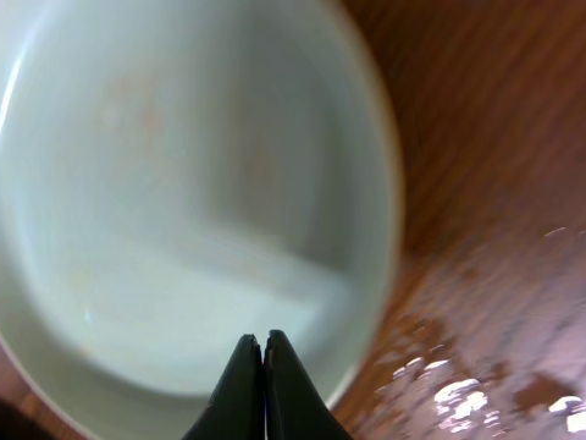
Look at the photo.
How far off is pixel <38, 336> from whoever took this picture, in cm? A rough figure will do. Answer in JSON.
Answer: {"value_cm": 17}
Distance of pixel <119, 215> from the lens, in cm? A rough figure will do. Answer in JSON.
Answer: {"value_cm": 15}
Can you see whether pixel <114, 231> or pixel <464, 362> is farther from the camera? Answer in JSON.
Answer: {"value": "pixel <114, 231>"}
Looking at this photo, is pixel <62, 72> or pixel <386, 20> farther from where the picture was taken? Answer in JSON.
Answer: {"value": "pixel <62, 72>"}
